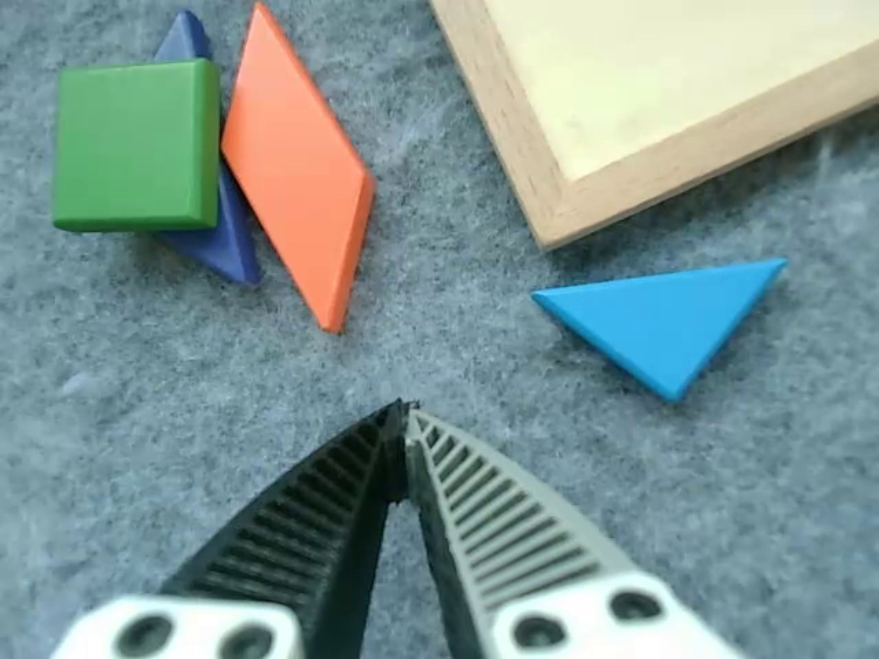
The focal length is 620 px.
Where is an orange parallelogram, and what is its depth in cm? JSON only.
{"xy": [295, 165], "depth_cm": 12.9}
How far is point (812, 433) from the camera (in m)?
0.12
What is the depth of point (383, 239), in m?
0.13
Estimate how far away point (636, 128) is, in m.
0.12
